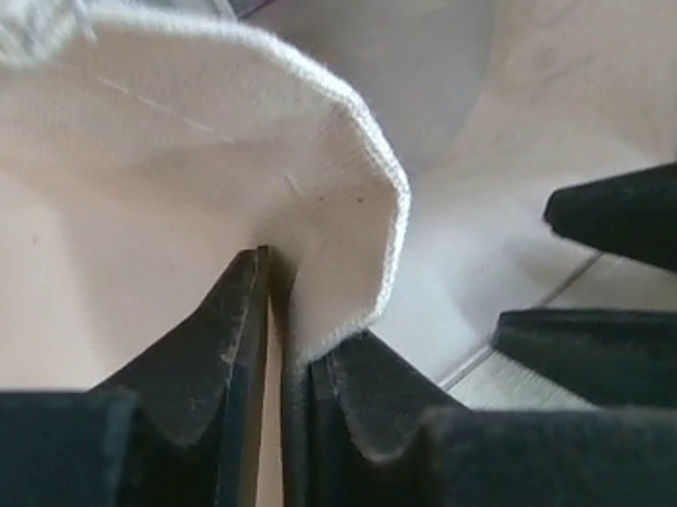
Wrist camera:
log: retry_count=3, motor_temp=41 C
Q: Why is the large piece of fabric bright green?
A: It isn't green; it's cream or beige.
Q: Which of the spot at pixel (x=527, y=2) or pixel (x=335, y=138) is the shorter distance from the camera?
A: Pixel (x=335, y=138).
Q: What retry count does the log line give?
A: The log line gives a retry count of 3.
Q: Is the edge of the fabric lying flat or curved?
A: The edge is curved, bending around in an arc.
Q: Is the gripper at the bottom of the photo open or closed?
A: It is closed, with the fabric pinched between its fingers.
